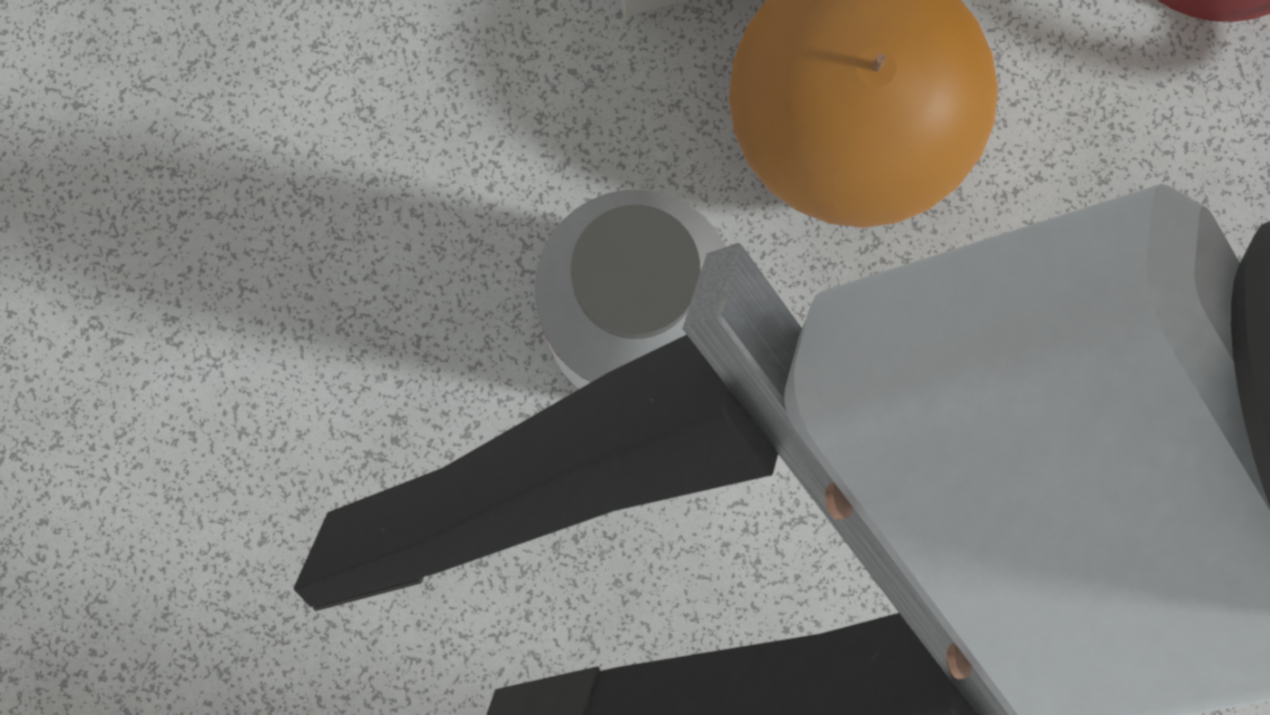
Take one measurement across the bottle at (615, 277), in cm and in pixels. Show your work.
Actual size ≈ 4.8 cm
Opposite edges: (539, 317), (713, 228)
Apparent size = sqrt((713 - 539)^2 + (317 - 228)^2) = 195 px
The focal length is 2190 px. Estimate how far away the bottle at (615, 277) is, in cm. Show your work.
Distance = focal length * actual size / apparent size = 2190 * 4.8 / 195 = 53.9 cm
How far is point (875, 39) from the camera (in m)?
0.572
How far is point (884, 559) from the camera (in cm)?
29.6
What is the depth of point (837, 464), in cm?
27.6
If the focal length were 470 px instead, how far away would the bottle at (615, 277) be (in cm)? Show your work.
Distance = focal length * actual size / apparent size = 470 * 4.8 / 195 = 11.6 cm
